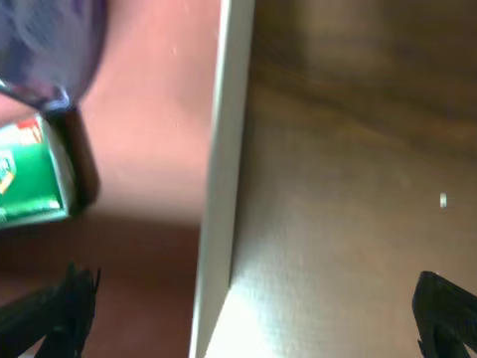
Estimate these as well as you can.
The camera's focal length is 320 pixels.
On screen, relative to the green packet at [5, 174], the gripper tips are lower.
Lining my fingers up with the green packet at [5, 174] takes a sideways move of 13cm to the left.
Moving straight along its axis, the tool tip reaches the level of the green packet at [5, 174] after 8cm.
